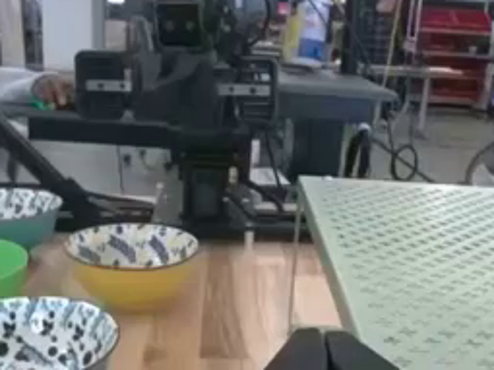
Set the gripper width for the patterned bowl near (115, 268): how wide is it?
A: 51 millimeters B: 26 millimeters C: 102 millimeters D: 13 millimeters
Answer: C
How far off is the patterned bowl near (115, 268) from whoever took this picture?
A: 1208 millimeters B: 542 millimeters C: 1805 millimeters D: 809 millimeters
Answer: B
